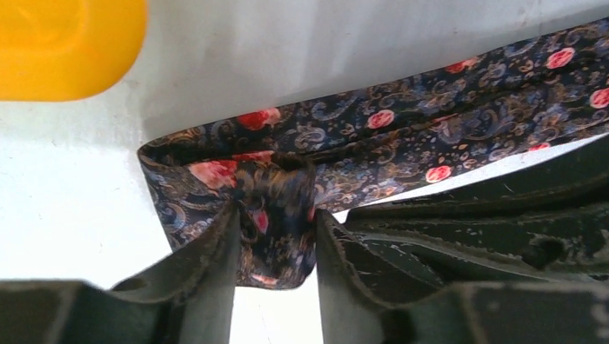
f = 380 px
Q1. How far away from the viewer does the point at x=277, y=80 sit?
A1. 5.9 in

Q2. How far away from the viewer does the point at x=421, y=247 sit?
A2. 4.6 in

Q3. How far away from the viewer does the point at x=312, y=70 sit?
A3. 6.0 in

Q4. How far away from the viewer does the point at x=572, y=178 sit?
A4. 4.0 in

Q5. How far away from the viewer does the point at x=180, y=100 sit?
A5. 5.7 in

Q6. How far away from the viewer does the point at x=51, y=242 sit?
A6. 6.4 in

